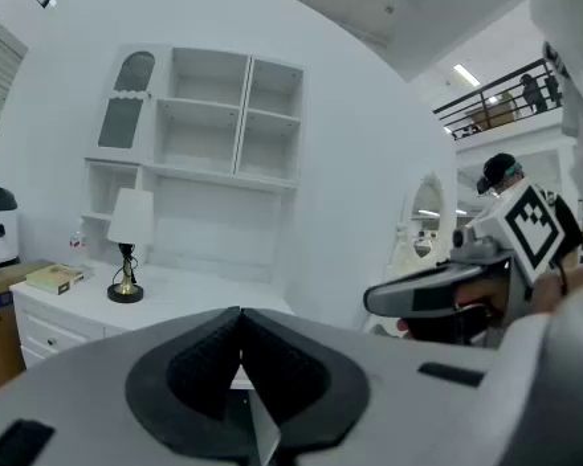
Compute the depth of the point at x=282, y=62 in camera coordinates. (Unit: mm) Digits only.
828
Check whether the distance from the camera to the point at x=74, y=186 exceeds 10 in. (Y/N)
Y
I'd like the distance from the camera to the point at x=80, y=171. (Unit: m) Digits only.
0.700
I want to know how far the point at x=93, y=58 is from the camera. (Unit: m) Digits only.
0.597
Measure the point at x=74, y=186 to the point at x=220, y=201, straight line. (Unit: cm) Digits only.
90.3
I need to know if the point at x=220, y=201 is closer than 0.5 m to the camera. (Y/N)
N
